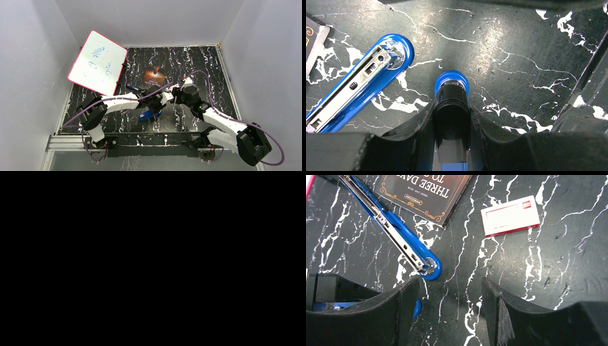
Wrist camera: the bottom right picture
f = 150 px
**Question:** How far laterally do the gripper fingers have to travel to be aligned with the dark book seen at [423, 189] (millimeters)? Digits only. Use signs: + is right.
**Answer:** -45

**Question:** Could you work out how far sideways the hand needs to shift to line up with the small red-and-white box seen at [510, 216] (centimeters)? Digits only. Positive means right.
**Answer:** +7.9

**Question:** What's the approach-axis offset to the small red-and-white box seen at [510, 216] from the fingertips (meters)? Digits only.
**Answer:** 0.093

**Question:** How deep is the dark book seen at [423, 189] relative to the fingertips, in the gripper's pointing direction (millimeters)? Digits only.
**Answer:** 173

